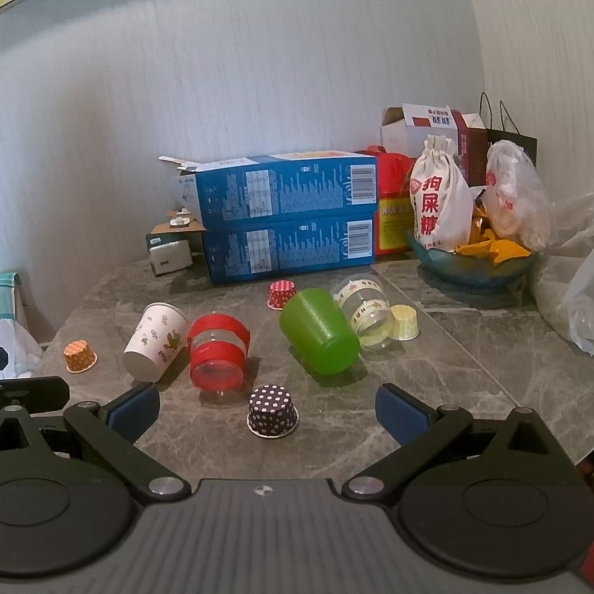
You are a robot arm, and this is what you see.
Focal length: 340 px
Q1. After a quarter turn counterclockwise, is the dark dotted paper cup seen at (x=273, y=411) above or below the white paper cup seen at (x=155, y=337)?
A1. above

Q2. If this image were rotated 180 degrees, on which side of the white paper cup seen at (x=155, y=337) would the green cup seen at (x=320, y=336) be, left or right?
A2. left

